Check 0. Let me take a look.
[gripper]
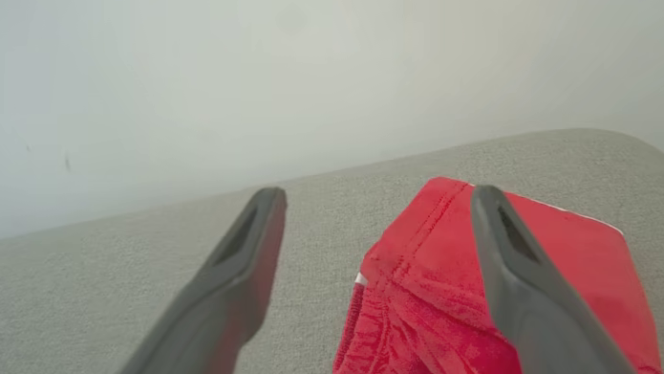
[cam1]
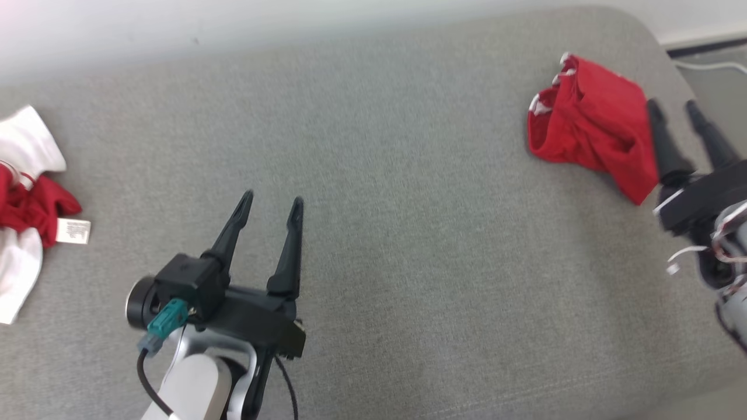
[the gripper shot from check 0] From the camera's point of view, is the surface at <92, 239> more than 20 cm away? yes
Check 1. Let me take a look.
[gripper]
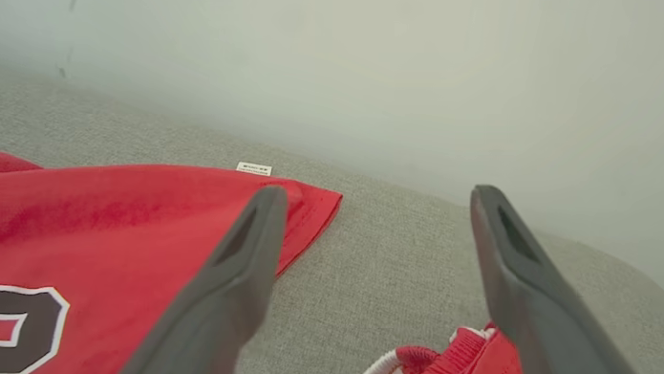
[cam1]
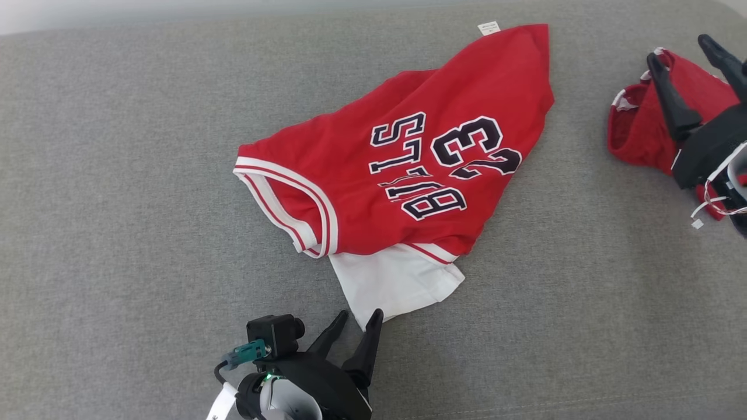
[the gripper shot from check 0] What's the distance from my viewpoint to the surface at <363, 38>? 43.8 cm or so.
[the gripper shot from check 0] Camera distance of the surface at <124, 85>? Its depth is about 46.7 cm.
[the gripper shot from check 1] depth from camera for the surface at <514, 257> I'd estimate 8.3 cm.
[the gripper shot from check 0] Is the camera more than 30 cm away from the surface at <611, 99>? yes
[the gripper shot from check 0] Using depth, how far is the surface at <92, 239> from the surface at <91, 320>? Approximately 11.5 cm.
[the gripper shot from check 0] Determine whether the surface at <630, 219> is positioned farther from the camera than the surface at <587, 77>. no
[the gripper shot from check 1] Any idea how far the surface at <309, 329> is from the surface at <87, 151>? About 18.4 cm apart.
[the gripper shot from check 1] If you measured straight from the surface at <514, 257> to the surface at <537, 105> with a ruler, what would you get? Best guess: 36.8 cm.
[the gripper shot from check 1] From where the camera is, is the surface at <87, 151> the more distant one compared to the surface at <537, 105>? no
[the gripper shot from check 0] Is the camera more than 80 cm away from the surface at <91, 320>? no
